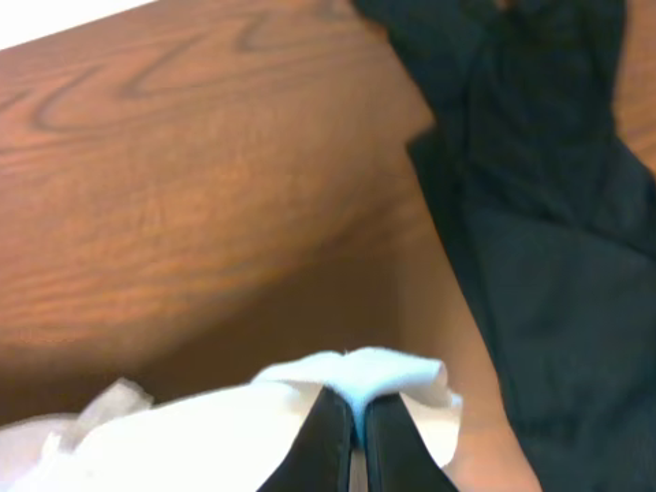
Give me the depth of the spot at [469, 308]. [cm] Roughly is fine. 38
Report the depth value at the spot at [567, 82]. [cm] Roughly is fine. 38
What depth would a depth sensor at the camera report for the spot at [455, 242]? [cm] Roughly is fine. 38
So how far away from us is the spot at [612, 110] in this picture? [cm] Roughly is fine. 37
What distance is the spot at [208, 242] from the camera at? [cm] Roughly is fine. 44
